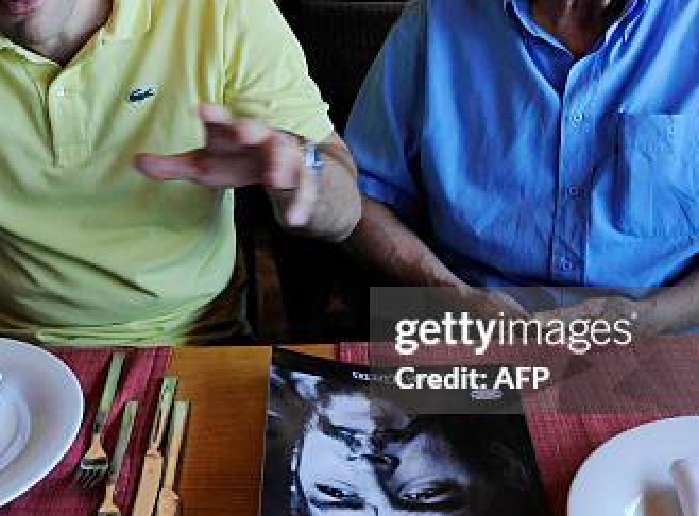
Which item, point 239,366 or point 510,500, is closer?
point 510,500

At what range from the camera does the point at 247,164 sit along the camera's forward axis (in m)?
1.32

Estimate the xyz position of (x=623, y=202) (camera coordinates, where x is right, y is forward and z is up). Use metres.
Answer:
(0.43, 1.66, 0.09)

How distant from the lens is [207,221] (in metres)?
1.61

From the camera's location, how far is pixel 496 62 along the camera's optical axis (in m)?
1.67

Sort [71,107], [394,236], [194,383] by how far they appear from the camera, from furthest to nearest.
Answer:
[394,236], [71,107], [194,383]

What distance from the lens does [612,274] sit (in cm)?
172

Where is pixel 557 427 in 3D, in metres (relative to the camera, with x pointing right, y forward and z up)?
(0.22, 1.13, -0.18)

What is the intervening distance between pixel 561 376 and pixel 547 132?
55 cm

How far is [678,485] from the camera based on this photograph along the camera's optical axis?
39.8 inches

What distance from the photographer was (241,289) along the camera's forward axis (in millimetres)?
1789

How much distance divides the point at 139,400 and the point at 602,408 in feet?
1.69

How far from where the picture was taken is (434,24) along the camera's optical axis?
5.57 ft

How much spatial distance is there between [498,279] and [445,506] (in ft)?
2.63

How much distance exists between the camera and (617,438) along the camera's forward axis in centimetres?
107

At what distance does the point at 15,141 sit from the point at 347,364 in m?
0.63

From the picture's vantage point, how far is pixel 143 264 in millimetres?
1563

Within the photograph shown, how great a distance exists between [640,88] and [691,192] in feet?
0.61

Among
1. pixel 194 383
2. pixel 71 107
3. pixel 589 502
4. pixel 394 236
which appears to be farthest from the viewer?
pixel 394 236

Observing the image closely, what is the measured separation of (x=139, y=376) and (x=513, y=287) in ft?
2.54

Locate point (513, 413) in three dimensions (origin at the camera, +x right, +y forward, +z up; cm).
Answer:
(18, 114, -17)

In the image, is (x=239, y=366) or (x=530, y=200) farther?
(x=530, y=200)

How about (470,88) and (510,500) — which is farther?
(470,88)
